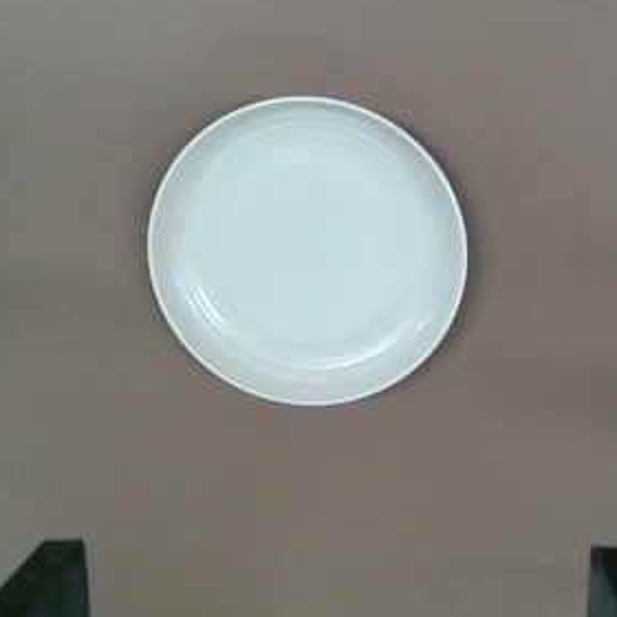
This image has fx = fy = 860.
I need the width of the beige plate at pixel (307, 252).
1. 0.461m
2. 0.201m
3. 0.304m
-> 2
distance camera the beige plate at pixel (307, 252)
1. 0.299m
2. 0.549m
-> 2
